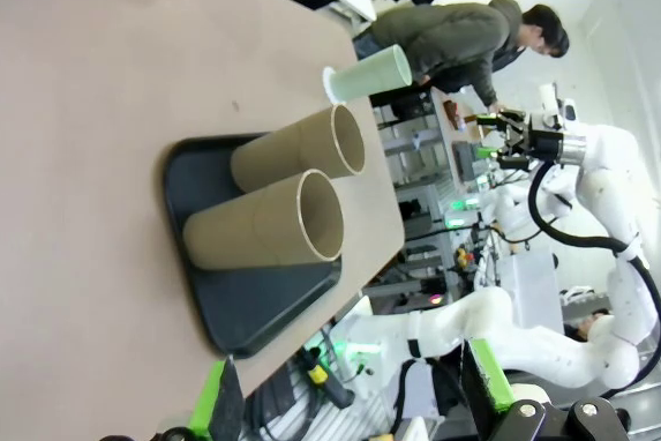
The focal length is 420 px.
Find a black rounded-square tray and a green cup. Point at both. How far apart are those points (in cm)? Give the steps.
Black rounded-square tray: pixel (245, 307), depth: about 46.3 cm
Green cup: pixel (381, 73), depth: about 74.4 cm
Offset in the image plane: about 41.0 cm
Depth offset = 74.4 - 46.3 = 28.1 cm
Straight-line distance = sqrt(offset in the image plane^2 + depth offset^2) = sqrt(41.0^2 + 28.1^2) = 49.7 cm
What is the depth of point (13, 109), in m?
0.277
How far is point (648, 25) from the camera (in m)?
2.745
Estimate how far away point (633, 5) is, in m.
2.892
